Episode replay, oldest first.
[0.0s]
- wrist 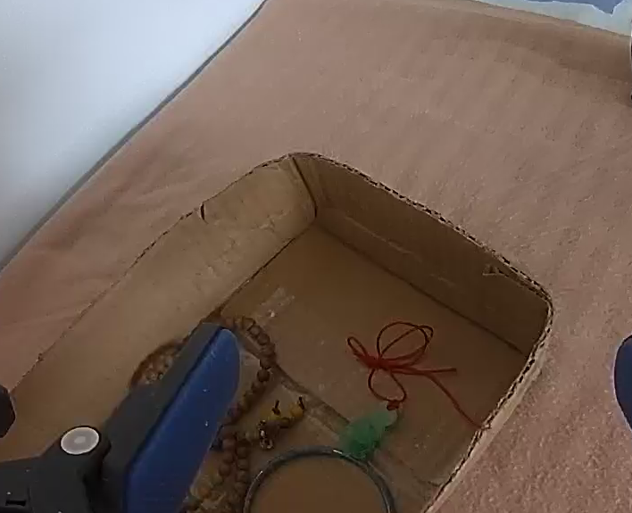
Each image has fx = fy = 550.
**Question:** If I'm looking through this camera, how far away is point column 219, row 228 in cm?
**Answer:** 28.9 cm

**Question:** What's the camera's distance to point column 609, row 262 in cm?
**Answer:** 26.6 cm

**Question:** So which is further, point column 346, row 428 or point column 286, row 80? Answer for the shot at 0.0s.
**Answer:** point column 286, row 80

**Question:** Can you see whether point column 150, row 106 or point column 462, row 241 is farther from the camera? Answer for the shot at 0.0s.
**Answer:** point column 150, row 106

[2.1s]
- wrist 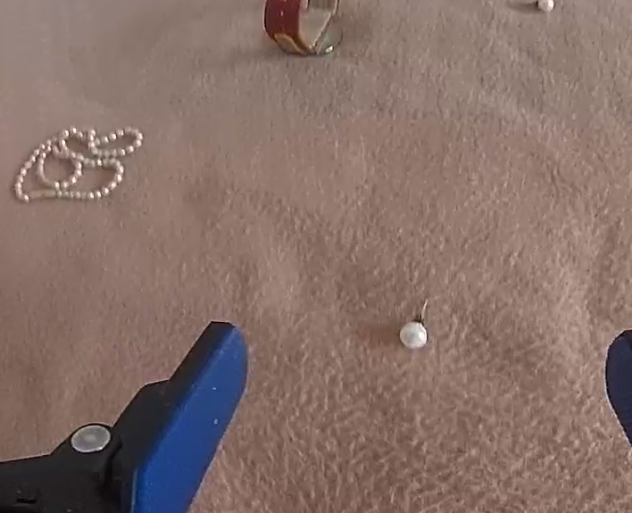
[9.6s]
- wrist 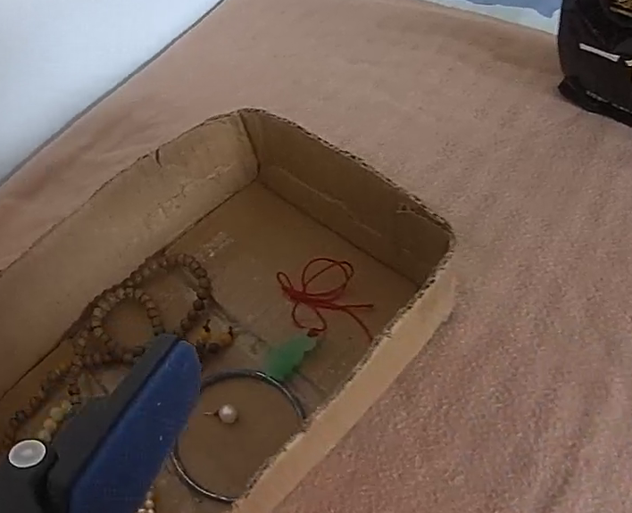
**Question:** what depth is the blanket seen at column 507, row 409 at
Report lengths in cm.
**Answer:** 24.4 cm

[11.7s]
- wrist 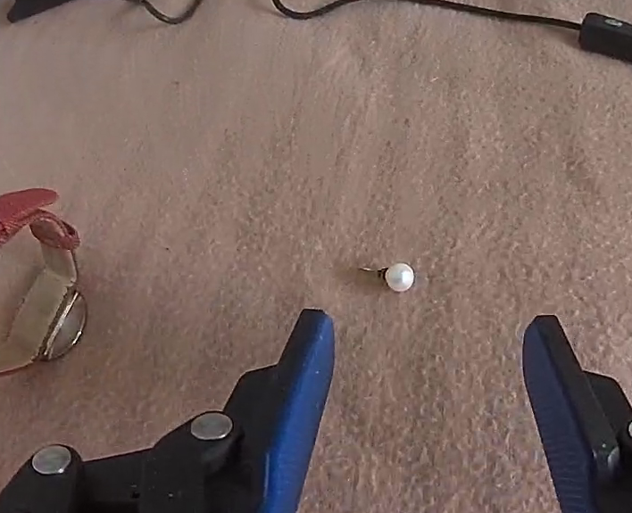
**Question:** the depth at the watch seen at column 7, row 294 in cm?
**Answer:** 19.4 cm

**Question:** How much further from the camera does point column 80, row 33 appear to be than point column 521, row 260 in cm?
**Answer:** 12.1 cm

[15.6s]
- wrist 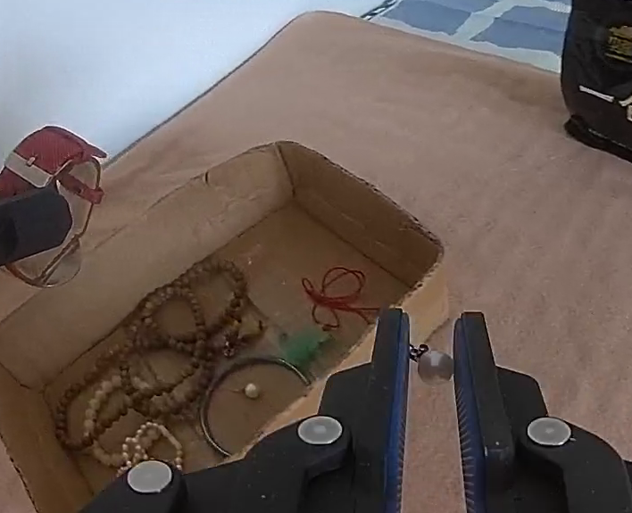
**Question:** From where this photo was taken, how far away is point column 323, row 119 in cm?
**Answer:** 48.9 cm

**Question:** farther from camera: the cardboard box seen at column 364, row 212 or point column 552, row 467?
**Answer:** the cardboard box seen at column 364, row 212

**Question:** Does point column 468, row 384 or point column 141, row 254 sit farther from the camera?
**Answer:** point column 141, row 254

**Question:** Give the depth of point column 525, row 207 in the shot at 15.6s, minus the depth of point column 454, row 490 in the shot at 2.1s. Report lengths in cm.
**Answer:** 21.9 cm

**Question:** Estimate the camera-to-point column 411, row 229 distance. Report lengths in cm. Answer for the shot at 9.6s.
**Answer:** 26.1 cm

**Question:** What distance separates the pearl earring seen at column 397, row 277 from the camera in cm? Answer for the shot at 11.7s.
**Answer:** 16.3 cm

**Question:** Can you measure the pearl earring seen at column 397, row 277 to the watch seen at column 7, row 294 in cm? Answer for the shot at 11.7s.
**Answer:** 15.1 cm

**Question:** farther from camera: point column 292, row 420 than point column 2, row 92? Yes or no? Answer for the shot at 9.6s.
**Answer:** no

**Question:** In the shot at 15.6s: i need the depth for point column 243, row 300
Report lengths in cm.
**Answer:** 36.3 cm

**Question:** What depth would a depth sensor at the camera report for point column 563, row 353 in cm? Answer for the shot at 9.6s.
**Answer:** 25.4 cm

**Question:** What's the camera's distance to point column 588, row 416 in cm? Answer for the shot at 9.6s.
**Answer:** 23.1 cm

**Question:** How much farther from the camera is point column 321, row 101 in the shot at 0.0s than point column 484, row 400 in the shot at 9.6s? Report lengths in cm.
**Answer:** 15.2 cm

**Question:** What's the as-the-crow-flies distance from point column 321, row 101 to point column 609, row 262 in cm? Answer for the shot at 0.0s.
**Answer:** 23.8 cm

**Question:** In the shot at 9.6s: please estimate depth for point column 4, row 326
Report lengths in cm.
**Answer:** 27.3 cm

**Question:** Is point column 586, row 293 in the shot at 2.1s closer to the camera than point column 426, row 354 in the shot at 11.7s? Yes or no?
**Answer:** no

